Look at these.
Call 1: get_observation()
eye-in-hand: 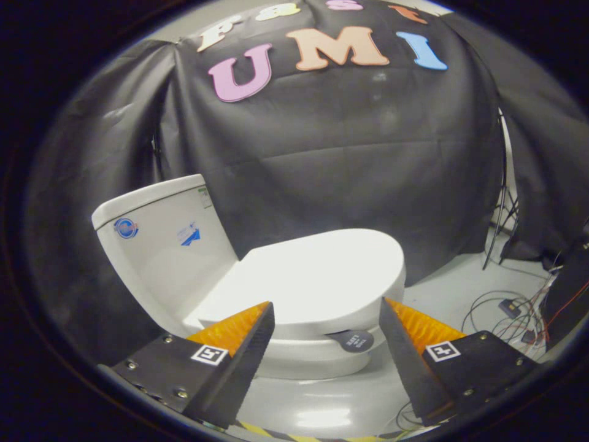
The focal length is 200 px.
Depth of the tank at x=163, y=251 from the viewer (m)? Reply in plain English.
About 0.365 metres.

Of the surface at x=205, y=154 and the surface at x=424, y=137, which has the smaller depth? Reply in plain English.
Going with the surface at x=424, y=137.

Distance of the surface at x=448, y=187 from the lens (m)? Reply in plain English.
Close to 0.587 metres.

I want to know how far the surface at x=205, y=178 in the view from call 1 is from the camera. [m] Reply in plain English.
The depth is 0.798 metres.

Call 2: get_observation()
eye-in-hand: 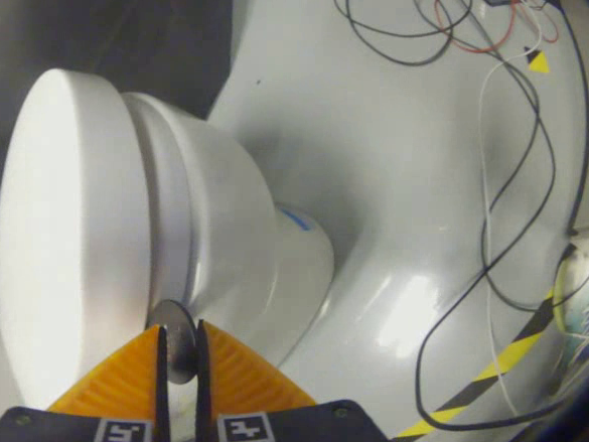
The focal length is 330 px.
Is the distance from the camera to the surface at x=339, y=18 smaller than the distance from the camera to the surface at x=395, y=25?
no

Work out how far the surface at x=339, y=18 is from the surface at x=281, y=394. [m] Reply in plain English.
roughly 0.765 metres

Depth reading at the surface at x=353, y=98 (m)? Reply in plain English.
The depth is 0.571 metres.

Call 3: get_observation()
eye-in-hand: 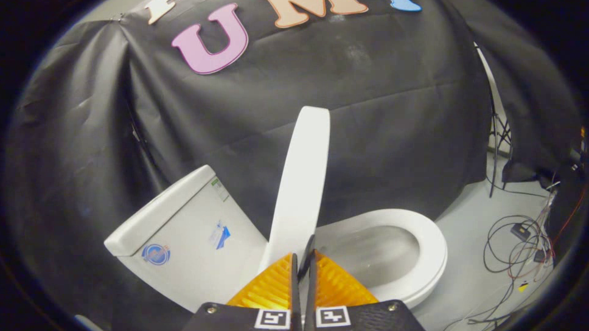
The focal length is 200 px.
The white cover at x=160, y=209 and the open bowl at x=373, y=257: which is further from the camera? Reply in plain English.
It's the open bowl.

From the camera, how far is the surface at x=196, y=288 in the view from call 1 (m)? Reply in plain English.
0.418 metres or so.

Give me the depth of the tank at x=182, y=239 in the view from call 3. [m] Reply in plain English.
0.290 metres from the camera.

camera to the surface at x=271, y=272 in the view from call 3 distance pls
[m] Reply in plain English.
0.106 metres.

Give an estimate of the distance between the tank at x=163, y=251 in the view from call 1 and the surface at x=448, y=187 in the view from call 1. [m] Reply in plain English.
roughly 0.914 metres

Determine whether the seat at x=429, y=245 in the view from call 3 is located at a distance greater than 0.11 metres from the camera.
yes

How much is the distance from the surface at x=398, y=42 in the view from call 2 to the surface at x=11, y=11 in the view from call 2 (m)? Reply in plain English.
My estimate is 0.686 metres.

